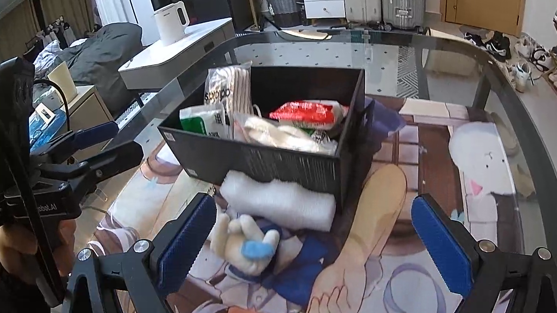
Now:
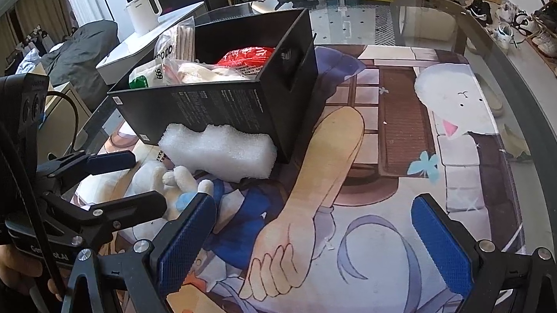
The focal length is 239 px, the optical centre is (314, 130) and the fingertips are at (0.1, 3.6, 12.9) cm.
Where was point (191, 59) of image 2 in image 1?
[248, 104]
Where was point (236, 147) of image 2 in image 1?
[304, 204]
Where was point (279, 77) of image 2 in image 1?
[346, 144]
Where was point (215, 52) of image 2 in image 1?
[271, 99]
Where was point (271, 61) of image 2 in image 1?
[345, 134]
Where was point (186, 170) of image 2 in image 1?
[252, 219]
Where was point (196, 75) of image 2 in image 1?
[267, 133]
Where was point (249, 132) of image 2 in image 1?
[315, 191]
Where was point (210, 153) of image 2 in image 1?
[278, 208]
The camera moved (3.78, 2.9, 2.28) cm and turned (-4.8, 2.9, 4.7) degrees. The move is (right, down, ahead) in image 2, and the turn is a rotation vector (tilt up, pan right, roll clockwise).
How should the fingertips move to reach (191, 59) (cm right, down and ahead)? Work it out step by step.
In image 1: (248, 104)
Lens distortion: too large to triangulate
Depth by eye ≈ 19.8 cm
Right of the camera ≈ -11.7 cm
Down from the camera ≈ -6.8 cm
Offset = (right, down, depth) - fingertips = (-11.7, -6.8, 19.8) - (0.1, 3.6, 12.9) = (-11.8, -10.4, 6.9) cm
If I closed now, would that point be between the fingertips? no
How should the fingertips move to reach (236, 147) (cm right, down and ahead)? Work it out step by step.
In image 1: (304, 204)
Lens distortion: small
With the camera's turn undone = (304, 204) rotated by (4.8, -2.9, -4.7) degrees = (297, 184)
Disparity in x = 297 - 236 = 61 px
Pixels from centre = 297 - 314 = -17 px
Depth = (focal length × move right - pixels from centre × move ahead) / disparity = (239 × 3.78 - (-17) × 2.28) / 61 = (903.42 - (-38.76)) / 61 = 942.18 / 61 = 15.4 cm
Right of the camera ≈ -5.2 cm
Down from the camera ≈ 1.2 cm
Offset = (right, down, depth) - fingertips = (-5.2, 1.2, 15.4) - (0.1, 3.6, 12.9) = (-5.3, -2.4, 2.5) cm
If I closed now, would that point be between the fingertips? no
